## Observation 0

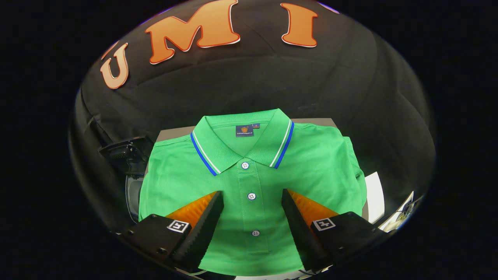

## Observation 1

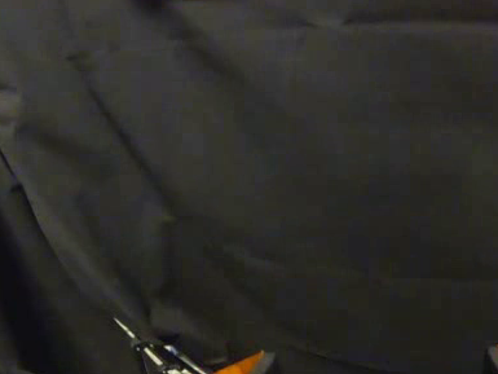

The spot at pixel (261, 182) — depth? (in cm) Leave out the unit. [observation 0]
14.6
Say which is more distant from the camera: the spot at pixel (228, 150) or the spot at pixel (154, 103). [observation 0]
spot at pixel (154, 103)
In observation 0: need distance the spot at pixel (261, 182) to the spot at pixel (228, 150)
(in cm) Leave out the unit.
6.8
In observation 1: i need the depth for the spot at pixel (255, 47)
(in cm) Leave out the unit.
42.1
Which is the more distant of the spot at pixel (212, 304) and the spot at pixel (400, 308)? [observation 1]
spot at pixel (212, 304)
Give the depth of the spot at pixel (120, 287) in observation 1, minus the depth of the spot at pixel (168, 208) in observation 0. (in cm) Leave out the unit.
59.5
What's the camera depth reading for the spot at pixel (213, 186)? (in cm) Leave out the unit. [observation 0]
14.5
